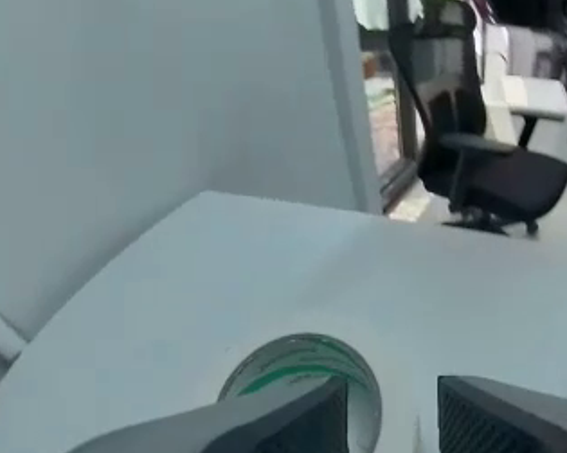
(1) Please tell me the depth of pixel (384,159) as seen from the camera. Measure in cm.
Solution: 174.5 cm.
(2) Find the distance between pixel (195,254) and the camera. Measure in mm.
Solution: 335 mm.
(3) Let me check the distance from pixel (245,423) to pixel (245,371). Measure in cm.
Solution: 6.5 cm.
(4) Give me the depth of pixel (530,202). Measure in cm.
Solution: 57.1 cm.
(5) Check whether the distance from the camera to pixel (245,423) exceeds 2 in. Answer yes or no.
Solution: Yes.
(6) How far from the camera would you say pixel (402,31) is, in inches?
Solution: 29.3 in.
